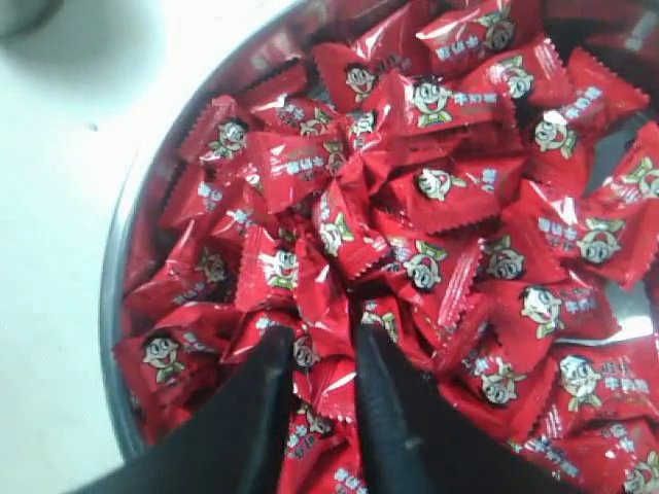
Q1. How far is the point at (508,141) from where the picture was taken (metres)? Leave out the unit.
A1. 0.172

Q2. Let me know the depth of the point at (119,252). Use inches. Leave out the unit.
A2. 7.3

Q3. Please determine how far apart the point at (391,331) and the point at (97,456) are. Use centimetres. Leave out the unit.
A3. 17.2

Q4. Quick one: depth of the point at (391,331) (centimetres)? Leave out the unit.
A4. 11.0

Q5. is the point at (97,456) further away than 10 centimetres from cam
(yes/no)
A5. Yes.

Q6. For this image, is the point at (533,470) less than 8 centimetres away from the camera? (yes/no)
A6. Yes.

